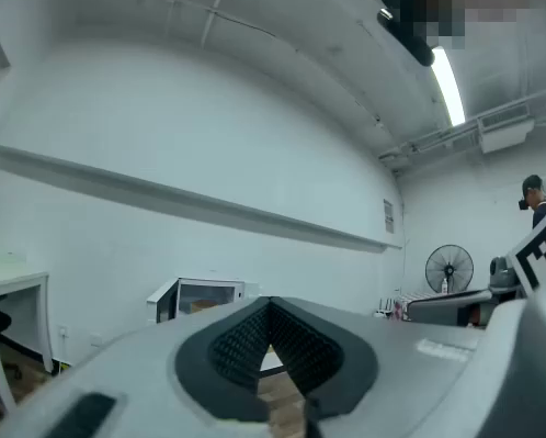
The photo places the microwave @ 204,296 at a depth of 0.81 m.
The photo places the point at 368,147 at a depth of 2.71 m.
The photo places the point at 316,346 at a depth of 0.06 m.
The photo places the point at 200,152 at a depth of 1.10 m.
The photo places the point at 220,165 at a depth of 1.18 m.
